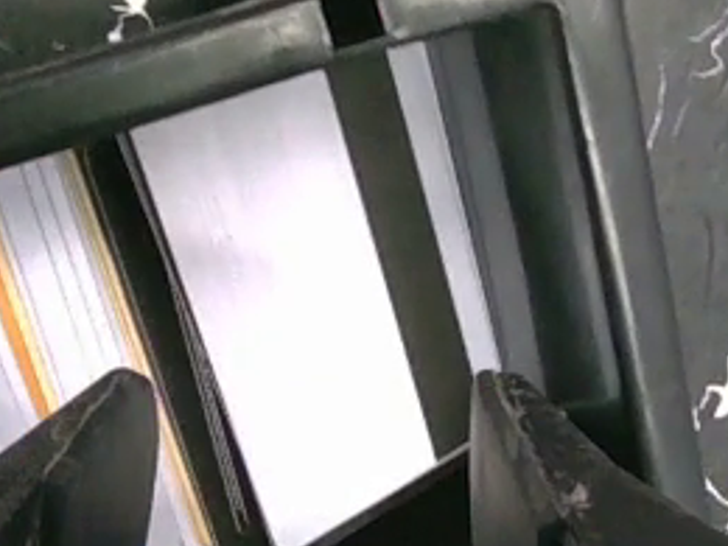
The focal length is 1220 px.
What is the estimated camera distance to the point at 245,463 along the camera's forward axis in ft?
0.702

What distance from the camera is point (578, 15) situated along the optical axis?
6.15 inches

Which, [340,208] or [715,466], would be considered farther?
[715,466]

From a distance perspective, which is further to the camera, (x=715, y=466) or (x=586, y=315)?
(x=715, y=466)

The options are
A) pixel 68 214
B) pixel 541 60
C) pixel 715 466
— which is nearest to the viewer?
pixel 541 60

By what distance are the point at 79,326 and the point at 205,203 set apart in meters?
0.032

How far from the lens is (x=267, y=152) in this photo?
0.658ft

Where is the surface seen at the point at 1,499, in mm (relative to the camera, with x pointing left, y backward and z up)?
(30, -100, -19)

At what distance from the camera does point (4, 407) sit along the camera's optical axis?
0.208 meters

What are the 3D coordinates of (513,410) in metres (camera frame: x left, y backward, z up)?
(-0.015, -0.126, -0.014)

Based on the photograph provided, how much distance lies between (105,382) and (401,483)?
4.02 inches

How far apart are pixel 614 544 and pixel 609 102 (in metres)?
0.086

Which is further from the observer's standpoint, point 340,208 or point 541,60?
point 340,208

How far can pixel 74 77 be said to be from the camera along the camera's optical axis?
0.140 meters

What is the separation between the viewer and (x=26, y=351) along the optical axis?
0.206 metres

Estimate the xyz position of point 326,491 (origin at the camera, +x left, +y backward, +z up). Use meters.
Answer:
(0.007, -0.223, -0.040)

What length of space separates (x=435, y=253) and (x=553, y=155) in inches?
1.87

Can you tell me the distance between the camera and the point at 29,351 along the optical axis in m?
0.206

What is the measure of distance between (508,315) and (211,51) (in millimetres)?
89

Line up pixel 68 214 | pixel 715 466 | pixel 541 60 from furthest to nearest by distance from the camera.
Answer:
1. pixel 715 466
2. pixel 68 214
3. pixel 541 60

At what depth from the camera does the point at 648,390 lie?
182 mm

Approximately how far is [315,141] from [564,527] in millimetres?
121

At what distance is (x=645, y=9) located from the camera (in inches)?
9.44
